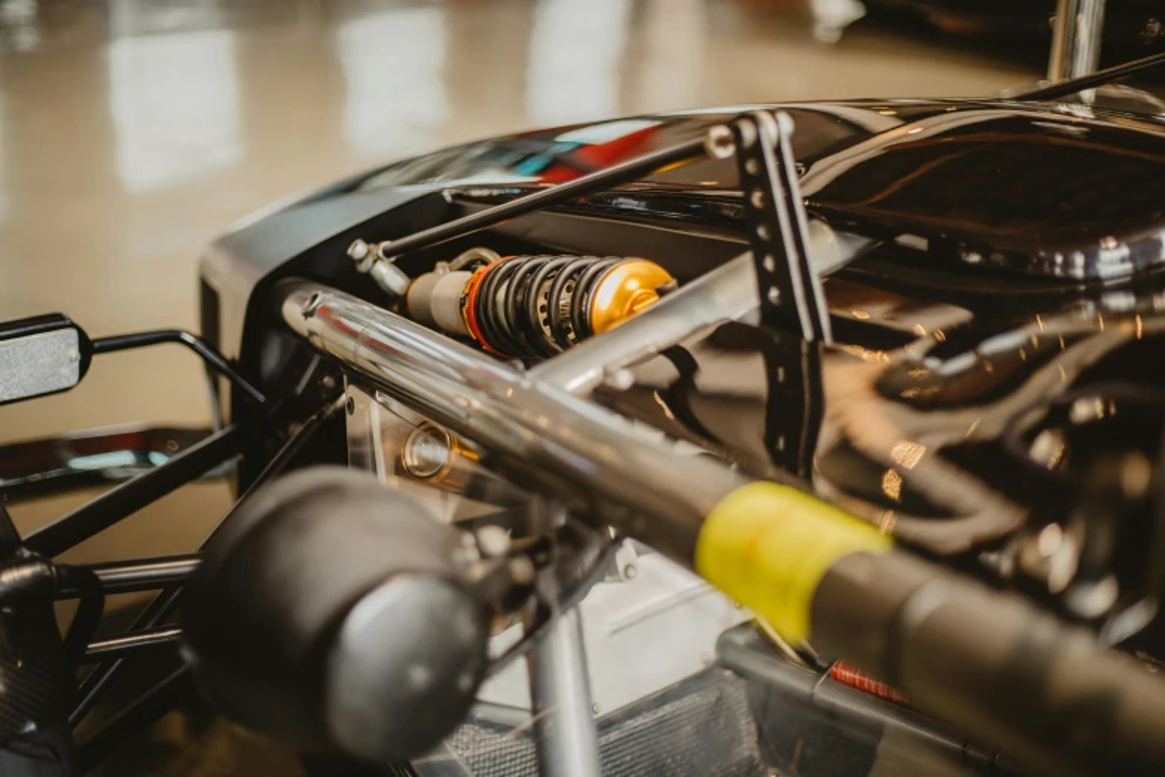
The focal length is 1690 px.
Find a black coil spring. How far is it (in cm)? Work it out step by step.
Position in the image: (539, 302)
Edges: (481, 331), (622, 259)
Size in pixels = √((622 − 481)² + (331 − 259)²) = 158 px
Physical size ≈ 13.0 cm
Depth = focal length × physical size ÷ size in pixels = 1690 × 13.0 ÷ 158 = 139.1 cm
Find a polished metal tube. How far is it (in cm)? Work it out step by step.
Position in the image: (518, 420)
Edges: (281, 295), (701, 518)
Size in pixels = √((701 − 281)² + (518 − 295)²) = 476 px
Physical size ≈ 31.6 cm
Depth = focal length × physical size ÷ size in pixels = 1690 × 31.6 ÷ 476 = 112.2 cm
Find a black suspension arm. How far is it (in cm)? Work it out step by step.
Position in the image: (545, 197)
Edges: (381, 253), (703, 146)
Size in pixels = √((703 − 381)² + (253 − 146)²) = 339 px
Physical size ≈ 27.1 cm
Depth = focal length × physical size ÷ size in pixels = 1690 × 27.1 ÷ 339 = 135.1 cm
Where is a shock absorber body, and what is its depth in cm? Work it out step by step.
Position in the image: (536, 301)
Edges: (411, 310), (673, 286)
Size in pixels = √((673 − 411)² + (310 − 286)²) = 263 px
Physical size ≈ 21.6 cm
Depth = focal length × physical size ÷ size in pixels = 1690 × 21.6 ÷ 263 = 138.8 cm
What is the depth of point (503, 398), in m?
1.15
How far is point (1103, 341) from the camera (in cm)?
118.7
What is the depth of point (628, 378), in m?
1.20
